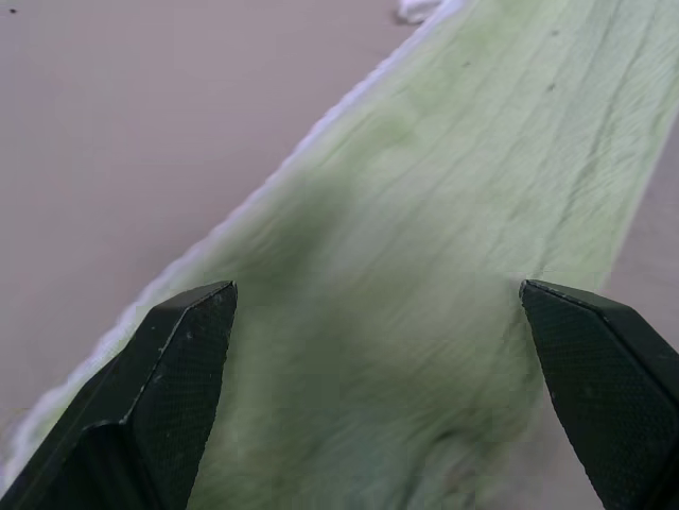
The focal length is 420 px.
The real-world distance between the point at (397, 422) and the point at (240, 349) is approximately 39 mm.
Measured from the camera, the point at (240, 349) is 98 mm away.
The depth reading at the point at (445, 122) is 137 mm.
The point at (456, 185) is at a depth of 121 mm.
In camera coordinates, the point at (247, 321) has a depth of 102 mm.
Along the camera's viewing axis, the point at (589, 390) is 75 mm out.
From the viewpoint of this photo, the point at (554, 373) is 86 mm away.
